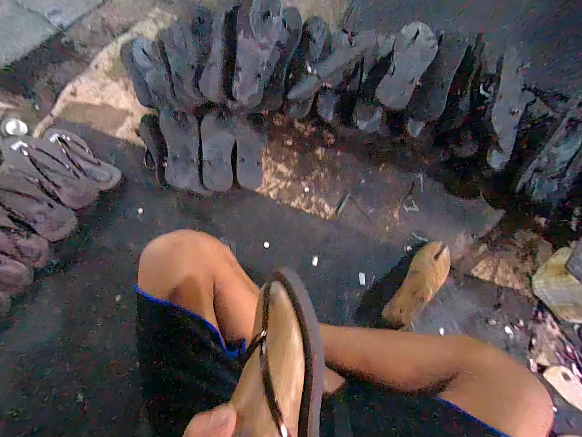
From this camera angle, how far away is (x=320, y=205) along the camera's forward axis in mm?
642

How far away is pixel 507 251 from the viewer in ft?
1.98

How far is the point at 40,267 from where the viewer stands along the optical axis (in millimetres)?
556

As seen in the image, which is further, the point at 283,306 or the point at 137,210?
the point at 137,210

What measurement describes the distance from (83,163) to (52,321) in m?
0.37

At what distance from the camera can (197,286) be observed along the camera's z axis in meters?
0.36

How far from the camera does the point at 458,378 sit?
55.4 cm

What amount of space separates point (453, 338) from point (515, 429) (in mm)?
190

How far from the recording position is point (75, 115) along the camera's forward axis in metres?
0.72

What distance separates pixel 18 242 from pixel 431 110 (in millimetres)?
1005

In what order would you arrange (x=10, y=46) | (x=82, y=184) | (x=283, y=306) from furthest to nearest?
(x=10, y=46), (x=82, y=184), (x=283, y=306)

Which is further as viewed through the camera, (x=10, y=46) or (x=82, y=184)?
(x=10, y=46)

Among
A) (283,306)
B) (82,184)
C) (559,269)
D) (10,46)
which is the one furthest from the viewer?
(10,46)

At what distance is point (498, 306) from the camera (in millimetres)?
562

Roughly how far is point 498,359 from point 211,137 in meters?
0.82

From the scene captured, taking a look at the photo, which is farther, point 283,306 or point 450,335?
point 450,335

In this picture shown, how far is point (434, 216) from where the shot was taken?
62.2 cm

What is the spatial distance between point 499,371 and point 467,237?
0.937 ft

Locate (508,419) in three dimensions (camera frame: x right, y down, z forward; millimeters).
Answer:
(443, 408, 504)

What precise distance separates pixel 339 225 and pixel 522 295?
45.4 cm

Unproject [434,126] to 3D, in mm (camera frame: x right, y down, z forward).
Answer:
(351, -225, 606)

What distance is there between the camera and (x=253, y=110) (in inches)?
25.54

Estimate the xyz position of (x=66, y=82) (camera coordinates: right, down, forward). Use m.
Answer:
(-0.673, -0.406, 0.742)
